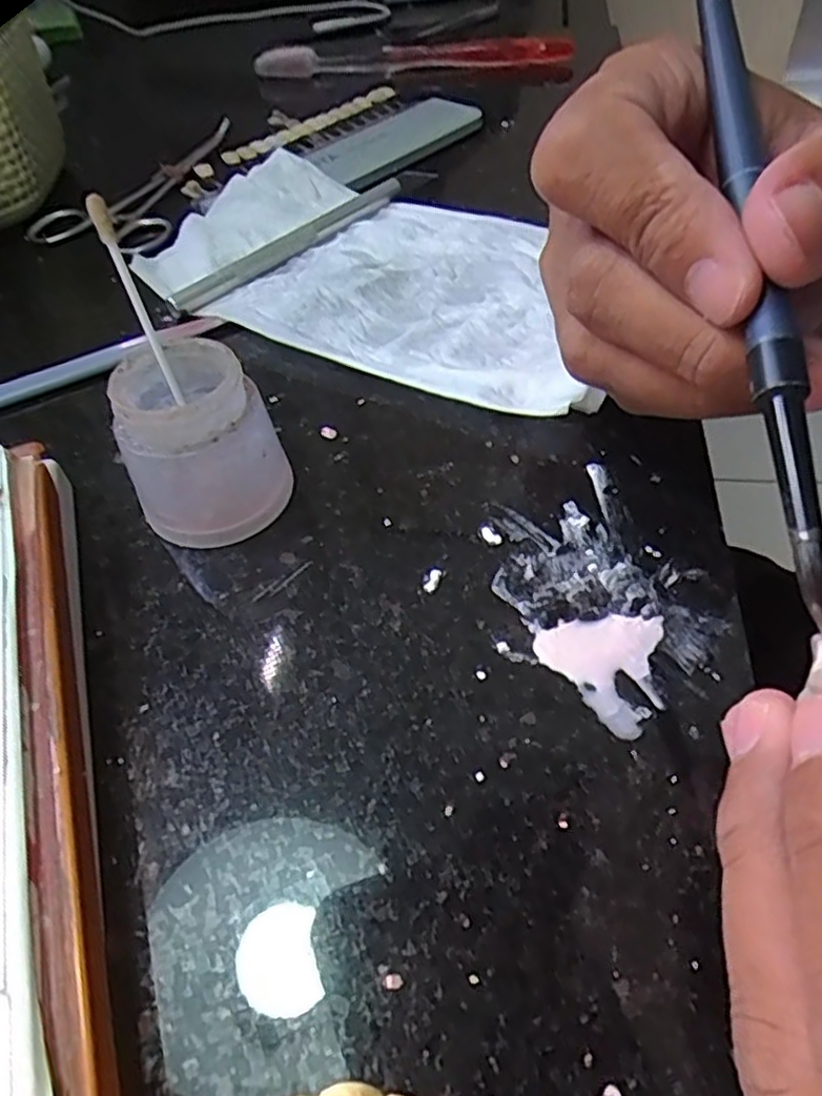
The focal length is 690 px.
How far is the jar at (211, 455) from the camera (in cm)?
17.3
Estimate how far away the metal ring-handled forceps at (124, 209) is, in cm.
32.2
